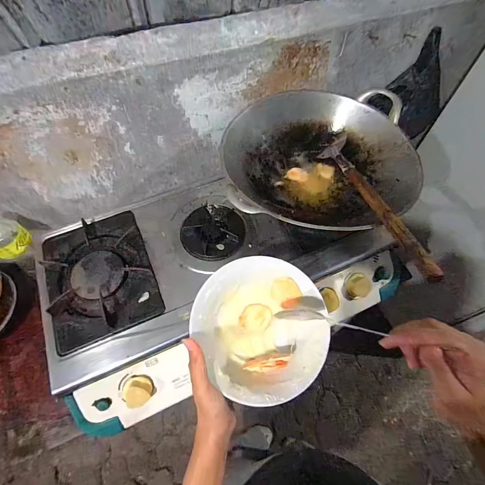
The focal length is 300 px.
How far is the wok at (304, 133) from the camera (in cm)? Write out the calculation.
Opposite edges: (220, 156), (420, 157)
Real size ≈ 42.2 cm
Size in the image = √((420 − 220)² + (157 − 156)²) = 200 px
Depth = focal length × real size / size in the image = 300 × 42.2 / 200 = 63.3 cm
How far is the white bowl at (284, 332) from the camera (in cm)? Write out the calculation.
Opposite edges: (259, 255), (259, 407)
Real size ≈ 19.2 cm
Size in the image = 407 − 255 = 152 px
Depth = focal length × real size / size in the image = 300 × 19.2 / 152 = 37.9 cm
